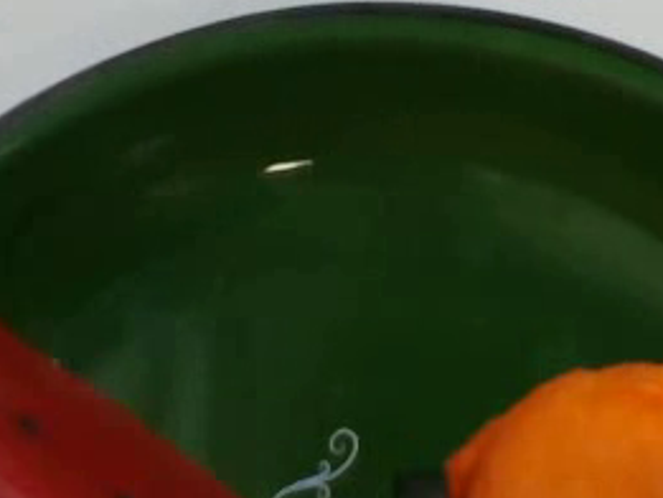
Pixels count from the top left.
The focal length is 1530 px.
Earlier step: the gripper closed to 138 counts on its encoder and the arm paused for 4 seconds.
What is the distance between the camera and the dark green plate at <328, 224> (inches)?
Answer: Approximately 11.5 in
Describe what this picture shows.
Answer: A close view of a glossy dark green round dish with a pale curly design, with a red object with dark spots at the lower left and a rounded orange object at the lower right.
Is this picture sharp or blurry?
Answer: It is rather soft and blurry, with little fine detail.
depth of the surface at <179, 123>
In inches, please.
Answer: Approximately 11.3 in
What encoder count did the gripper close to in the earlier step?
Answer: The gripper closed to 138 counts.
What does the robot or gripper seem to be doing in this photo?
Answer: It seems to be handling or reaching for items in a dish, though the exact task isn't clear.
